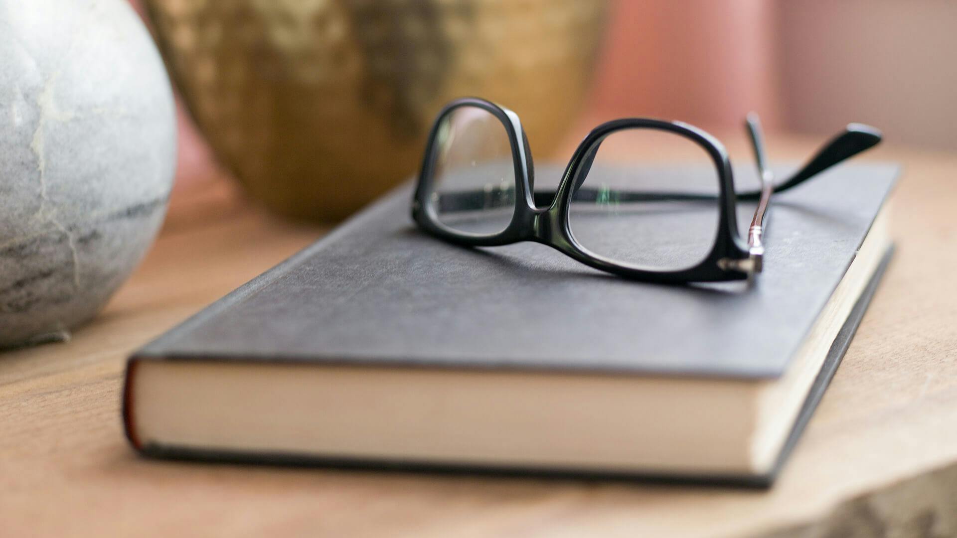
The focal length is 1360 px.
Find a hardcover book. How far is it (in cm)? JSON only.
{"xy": [520, 353], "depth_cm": 32.9}
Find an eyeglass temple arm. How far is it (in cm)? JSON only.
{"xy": [764, 195], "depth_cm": 44.9}
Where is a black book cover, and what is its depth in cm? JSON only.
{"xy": [538, 302], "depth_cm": 36.2}
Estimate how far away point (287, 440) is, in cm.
34.5
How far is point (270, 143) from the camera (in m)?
0.560
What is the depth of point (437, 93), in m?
0.560
